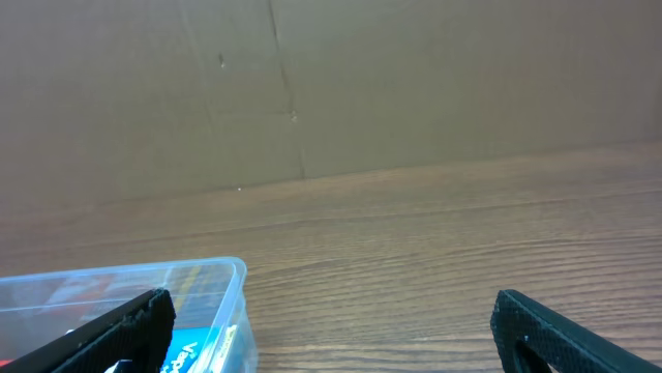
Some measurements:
I want to know how far the spot at pixel <394, 33> is from the spot at pixel <637, 74>. Use millimeters. Number only.
396
How much distance separates the camera from the spot at pixel <394, 33>? Use millimeters. Number only.
526
What's the range from the camera to the spot at pixel <278, 176>? Use millimeters. Number only.
645
I'd like the distance from the camera to the spot at pixel <482, 179>. Use millimeters. Number only.
537
Hey, which is nearer the camera, the spot at pixel <637, 74> or the spot at pixel <308, 287>?
spot at pixel <308, 287>
The spot at pixel <565, 113> vs the spot at pixel <519, 353>: how much deeper into the scene is the first? Use millimeters. Number only.
483
